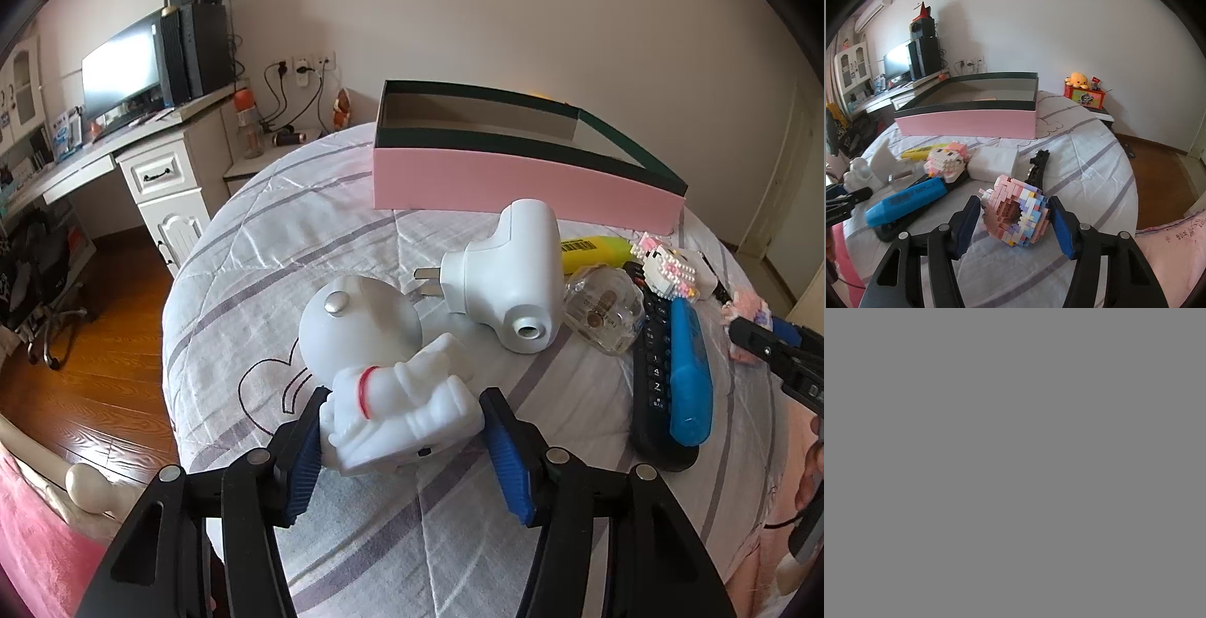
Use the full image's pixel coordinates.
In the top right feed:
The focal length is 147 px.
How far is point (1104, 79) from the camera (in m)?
0.981
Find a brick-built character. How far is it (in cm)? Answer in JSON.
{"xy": [947, 161], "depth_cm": 13.4}
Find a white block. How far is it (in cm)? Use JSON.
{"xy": [994, 163], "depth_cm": 15.0}
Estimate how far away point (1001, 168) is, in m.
0.145
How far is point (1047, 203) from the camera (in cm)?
9.7
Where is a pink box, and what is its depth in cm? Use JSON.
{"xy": [968, 121], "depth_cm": 20.4}
